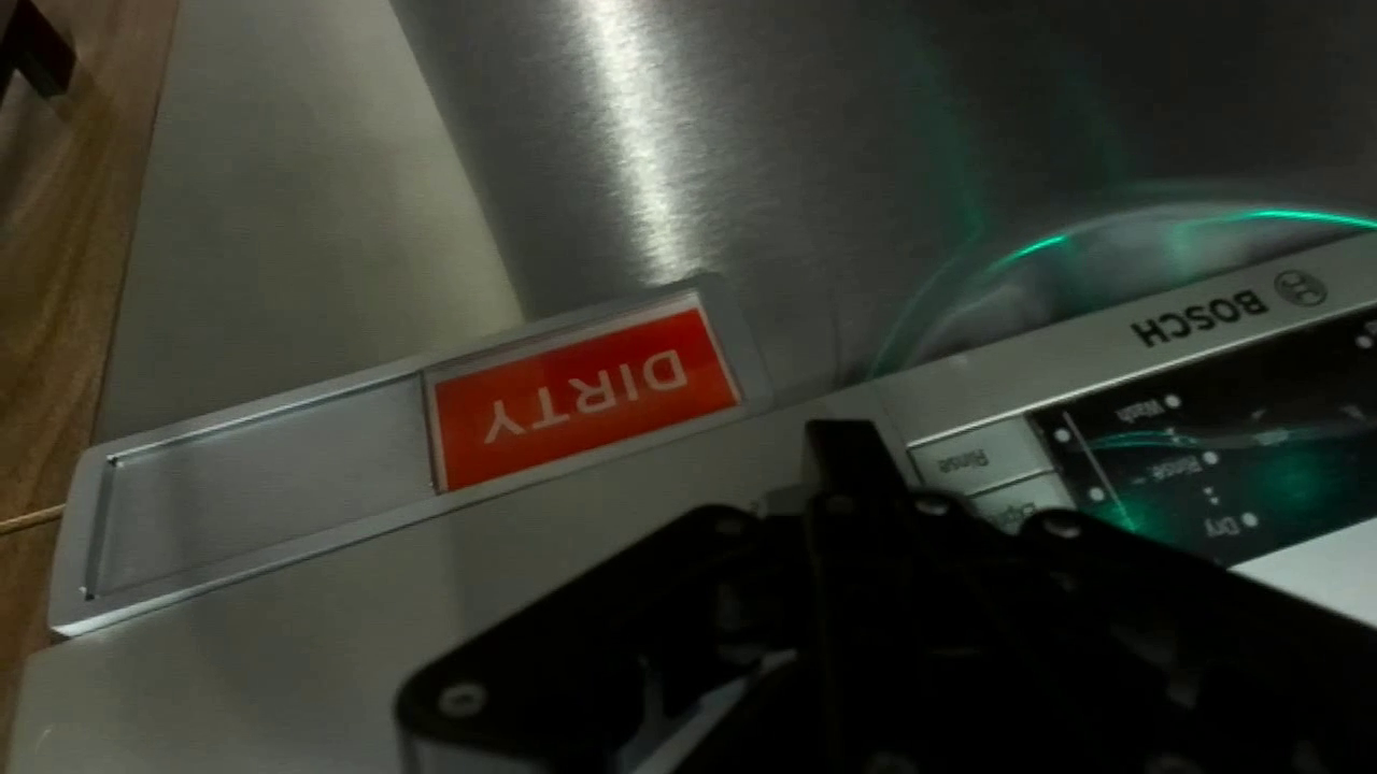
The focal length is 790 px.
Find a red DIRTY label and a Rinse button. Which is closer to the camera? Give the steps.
Red DIRTY label: at (582, 399), depth ≈ 20.5 cm
Rinse button: at (975, 454), depth ≈ 17.9 cm
Compare the depths: 17.9 < 20.5
Answer: Rinse button
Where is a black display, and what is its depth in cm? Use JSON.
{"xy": [1237, 452], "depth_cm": 17.8}
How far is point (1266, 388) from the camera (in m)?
0.184
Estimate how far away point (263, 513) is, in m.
0.191
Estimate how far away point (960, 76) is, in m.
0.279
